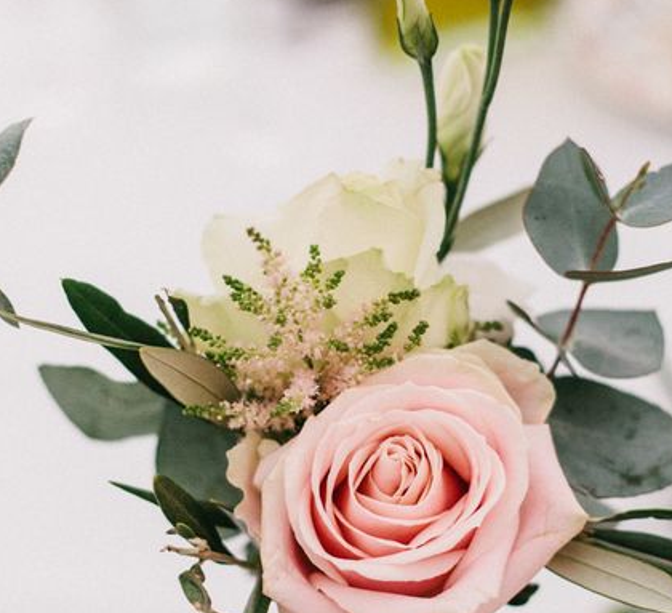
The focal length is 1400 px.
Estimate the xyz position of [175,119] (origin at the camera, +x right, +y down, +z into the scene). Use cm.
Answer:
(-12, -14, 110)

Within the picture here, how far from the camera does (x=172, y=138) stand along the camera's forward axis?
108cm

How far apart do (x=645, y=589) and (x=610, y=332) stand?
0.09 meters

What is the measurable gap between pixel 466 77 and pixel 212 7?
2.39 ft

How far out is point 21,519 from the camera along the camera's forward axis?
0.82 m

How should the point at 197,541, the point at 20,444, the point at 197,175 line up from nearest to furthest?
the point at 197,541, the point at 20,444, the point at 197,175

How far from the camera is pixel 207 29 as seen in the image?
1.14 meters

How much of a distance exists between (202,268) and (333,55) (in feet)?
0.85

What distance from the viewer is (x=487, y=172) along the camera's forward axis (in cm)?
105

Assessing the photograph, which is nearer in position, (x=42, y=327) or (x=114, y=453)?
(x=42, y=327)

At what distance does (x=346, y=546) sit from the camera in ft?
1.18

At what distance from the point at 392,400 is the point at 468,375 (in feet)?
0.07

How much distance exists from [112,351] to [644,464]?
0.53 feet

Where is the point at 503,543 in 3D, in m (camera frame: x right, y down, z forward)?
(0.04, 0.06, 0.36)

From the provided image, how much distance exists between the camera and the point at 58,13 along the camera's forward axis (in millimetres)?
1196

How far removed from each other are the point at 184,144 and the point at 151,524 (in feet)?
1.19

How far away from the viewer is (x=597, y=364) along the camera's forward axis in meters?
0.43

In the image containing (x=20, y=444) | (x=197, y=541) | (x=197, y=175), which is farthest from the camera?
(x=197, y=175)

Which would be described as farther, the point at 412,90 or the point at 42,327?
the point at 412,90

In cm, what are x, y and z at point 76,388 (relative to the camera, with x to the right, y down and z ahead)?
(-8, 3, 44)

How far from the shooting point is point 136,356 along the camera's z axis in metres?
0.40

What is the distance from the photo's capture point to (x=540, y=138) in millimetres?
1073

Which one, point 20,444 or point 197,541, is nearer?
point 197,541
